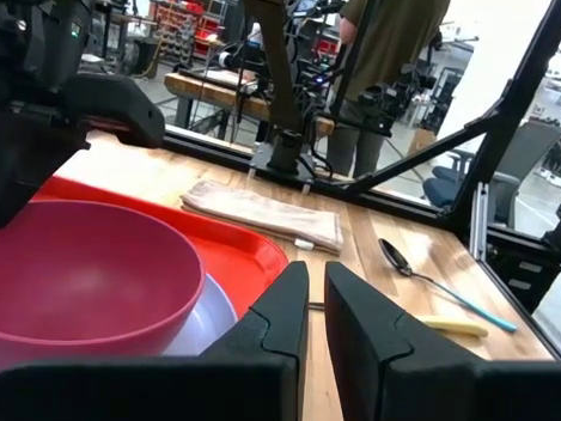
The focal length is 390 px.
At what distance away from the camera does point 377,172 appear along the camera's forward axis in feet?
2.50

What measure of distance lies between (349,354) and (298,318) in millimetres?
20

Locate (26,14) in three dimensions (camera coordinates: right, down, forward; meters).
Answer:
(-0.151, -0.116, 0.231)

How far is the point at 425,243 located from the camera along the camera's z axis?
68.8cm

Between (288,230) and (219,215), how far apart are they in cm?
10.0

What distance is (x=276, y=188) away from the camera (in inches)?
29.23

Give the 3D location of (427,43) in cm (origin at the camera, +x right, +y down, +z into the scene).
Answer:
(63.7, -72.2, 166.9)

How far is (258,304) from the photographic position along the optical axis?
3.11 inches

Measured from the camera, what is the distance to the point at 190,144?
2.642ft

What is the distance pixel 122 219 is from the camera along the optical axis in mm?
306

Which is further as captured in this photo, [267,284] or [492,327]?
[492,327]

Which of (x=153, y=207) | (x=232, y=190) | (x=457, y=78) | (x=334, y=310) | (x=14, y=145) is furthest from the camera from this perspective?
(x=457, y=78)

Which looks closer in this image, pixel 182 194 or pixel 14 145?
pixel 14 145

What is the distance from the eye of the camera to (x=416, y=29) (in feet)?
5.25

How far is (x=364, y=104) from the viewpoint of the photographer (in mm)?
1777

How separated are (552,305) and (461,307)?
2.81m

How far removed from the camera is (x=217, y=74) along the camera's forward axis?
1934mm

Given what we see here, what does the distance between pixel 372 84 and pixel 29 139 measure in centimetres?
164.0

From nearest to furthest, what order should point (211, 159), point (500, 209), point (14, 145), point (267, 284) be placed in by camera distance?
point (14, 145) → point (267, 284) → point (211, 159) → point (500, 209)

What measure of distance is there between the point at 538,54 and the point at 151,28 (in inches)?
197.69

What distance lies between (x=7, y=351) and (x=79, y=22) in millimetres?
213

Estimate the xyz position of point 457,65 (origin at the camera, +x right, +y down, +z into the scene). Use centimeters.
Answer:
(198.2, -162.5, 430.8)

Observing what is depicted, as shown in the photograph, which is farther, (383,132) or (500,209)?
(500,209)
